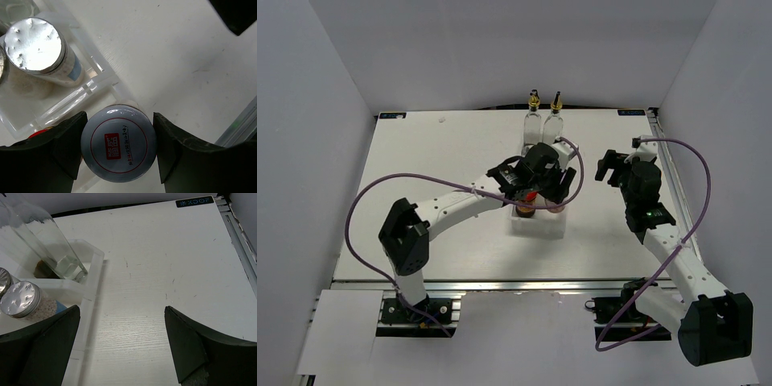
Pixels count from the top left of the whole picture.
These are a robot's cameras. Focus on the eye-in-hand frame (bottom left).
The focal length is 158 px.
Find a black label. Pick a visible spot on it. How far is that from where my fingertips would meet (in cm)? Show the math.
Where the fingertips would meet: pixel (121, 309), depth ≈ 14.9 cm
Black label: pixel (194, 201), depth ≈ 48.7 cm
Forward = object depth − fingertip depth = 48.7 − 14.9 = 33.8 cm
Right of the fingertips ≈ 21.3 cm
Down from the fingertips ≈ -30.0 cm
Total distance = √(forward² + right² + down²) = √(33.8² + 21.3² + (-30.0)²) = 50.0 cm
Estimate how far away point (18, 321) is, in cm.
35.2
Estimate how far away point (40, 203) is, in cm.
54.1
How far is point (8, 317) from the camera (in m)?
0.330
